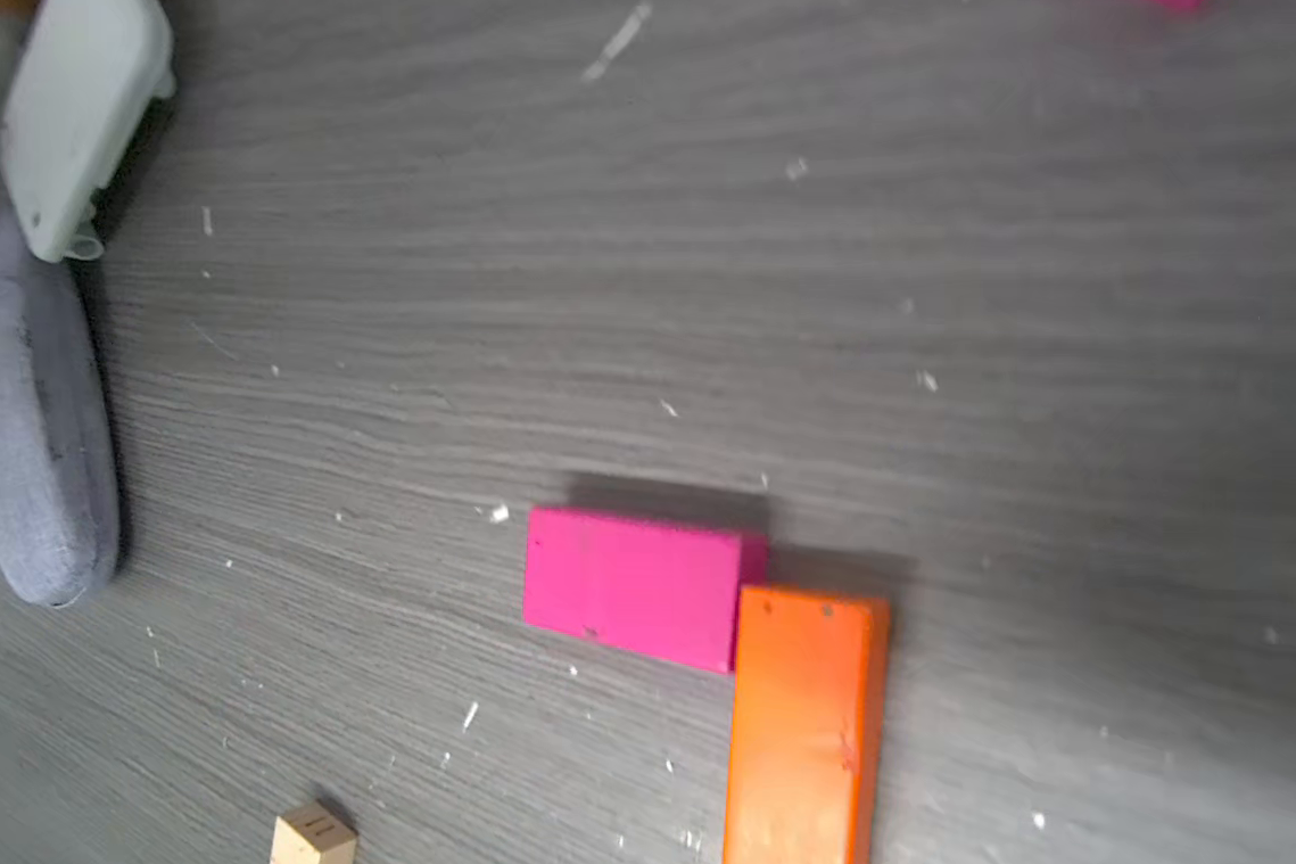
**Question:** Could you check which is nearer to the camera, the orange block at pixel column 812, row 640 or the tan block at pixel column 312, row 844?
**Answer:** The orange block, by the look of it.

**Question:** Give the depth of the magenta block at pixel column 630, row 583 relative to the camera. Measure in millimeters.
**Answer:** Around 177 millimeters.

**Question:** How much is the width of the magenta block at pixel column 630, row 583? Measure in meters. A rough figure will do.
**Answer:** Roughly 0.03 meters.

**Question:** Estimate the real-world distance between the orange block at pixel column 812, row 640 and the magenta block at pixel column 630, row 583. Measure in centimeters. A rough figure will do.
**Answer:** Approximately 5 centimeters.

